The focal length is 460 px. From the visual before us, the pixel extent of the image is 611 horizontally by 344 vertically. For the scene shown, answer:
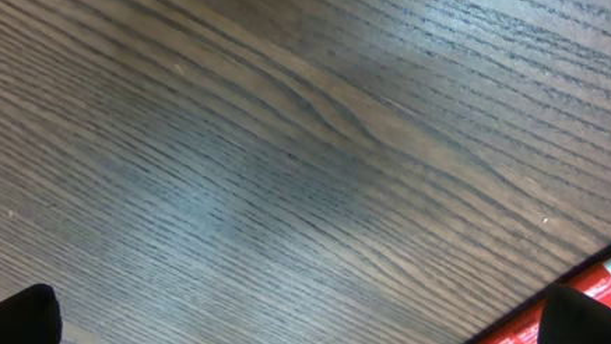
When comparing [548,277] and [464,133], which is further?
[548,277]

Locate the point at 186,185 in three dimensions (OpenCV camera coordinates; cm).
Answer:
(-4.7, 0.5, 18.0)

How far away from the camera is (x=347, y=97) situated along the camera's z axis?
16.2 cm

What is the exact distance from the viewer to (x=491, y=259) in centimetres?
18.5

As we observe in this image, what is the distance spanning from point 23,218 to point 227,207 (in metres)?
0.090

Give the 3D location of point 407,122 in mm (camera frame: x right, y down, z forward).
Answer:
(37, -18, 164)

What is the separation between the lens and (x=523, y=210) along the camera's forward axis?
6.91 inches

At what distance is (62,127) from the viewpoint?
0.172 m

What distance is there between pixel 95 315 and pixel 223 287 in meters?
0.064

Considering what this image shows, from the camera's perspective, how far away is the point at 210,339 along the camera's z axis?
0.691 feet

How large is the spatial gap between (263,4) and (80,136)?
0.289 ft

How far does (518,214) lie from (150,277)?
15.4 cm

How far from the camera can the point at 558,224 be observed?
6.97 inches

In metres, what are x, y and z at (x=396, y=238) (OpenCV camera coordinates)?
(0.036, 0.026, 0.184)

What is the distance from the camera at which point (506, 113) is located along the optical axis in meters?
0.161

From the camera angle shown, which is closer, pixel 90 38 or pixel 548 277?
pixel 90 38

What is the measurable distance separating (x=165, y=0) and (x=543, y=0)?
12.5 centimetres

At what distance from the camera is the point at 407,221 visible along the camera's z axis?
7.10 inches

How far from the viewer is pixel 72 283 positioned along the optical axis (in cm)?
20.2

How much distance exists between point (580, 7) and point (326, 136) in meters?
0.094

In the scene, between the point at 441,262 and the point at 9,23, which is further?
the point at 441,262
